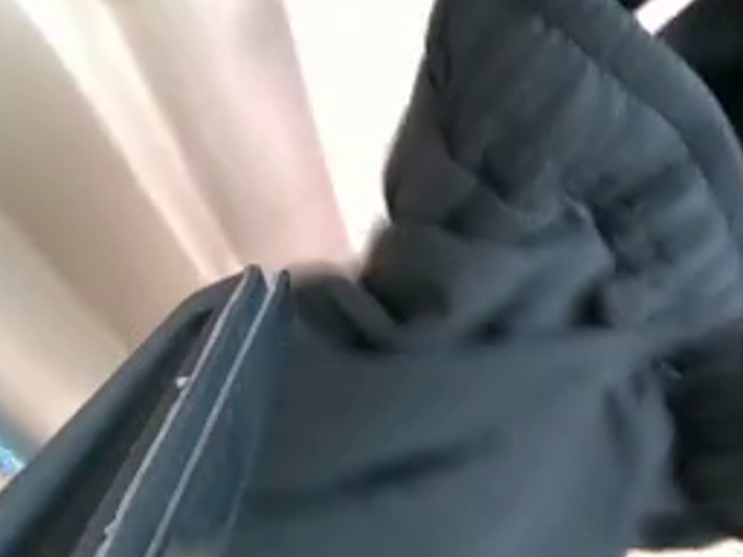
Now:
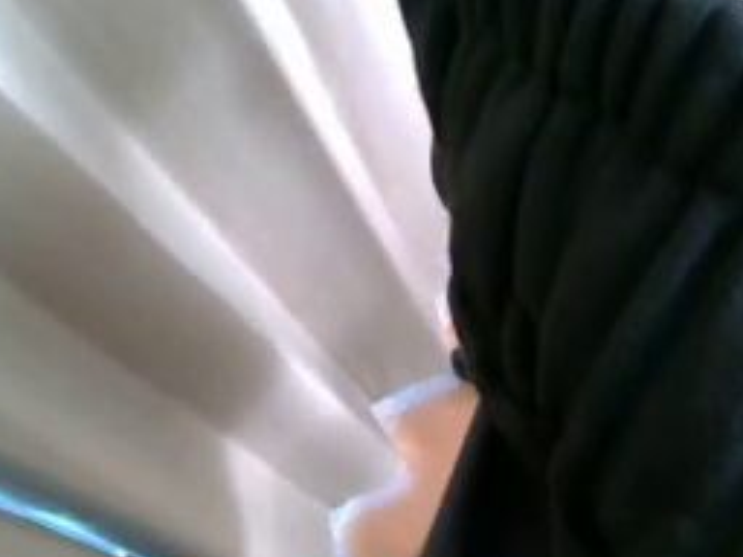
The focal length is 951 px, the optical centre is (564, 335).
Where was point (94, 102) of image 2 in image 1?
out of view
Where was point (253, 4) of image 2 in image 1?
out of view
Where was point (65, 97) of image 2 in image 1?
out of view
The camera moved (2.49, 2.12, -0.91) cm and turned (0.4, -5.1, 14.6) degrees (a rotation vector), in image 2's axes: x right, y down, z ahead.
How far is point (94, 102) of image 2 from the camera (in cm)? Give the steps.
In image 1: out of view, so can't triangulate
Depth by eye ≈ 72.7 cm
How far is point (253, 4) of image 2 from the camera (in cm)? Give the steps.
In image 1: out of view, so can't triangulate
Depth by eye ≈ 76.4 cm
